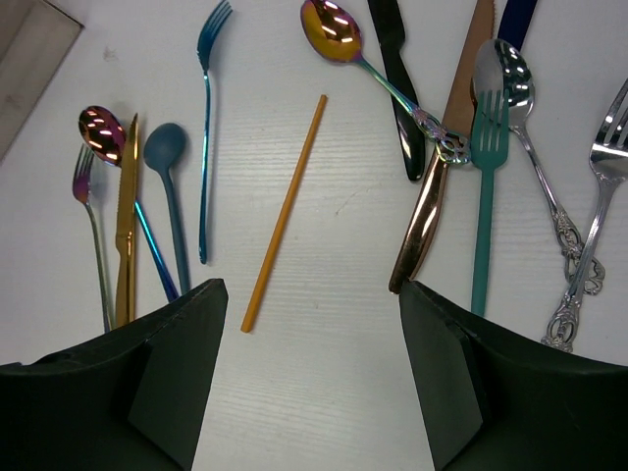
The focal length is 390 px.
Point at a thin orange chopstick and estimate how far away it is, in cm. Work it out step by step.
Location: (285, 211)
Endpoints: (245, 331), (324, 95)
Size in the image = √((324 - 245)² + (331 - 95)²) = 249 px
True size ≈ 18.5 cm
Distance = focal length · true size / size in the image = 390 · 18.5 / 249 = 29.0 cm
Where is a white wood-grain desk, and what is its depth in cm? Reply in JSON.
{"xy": [334, 392], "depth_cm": 27.0}
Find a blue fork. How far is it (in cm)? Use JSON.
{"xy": [206, 147], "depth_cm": 31.4}
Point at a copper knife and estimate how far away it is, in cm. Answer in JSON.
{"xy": [432, 196], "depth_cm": 25.3}
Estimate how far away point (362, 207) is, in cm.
27.2
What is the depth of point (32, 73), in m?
0.388
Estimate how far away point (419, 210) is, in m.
0.255
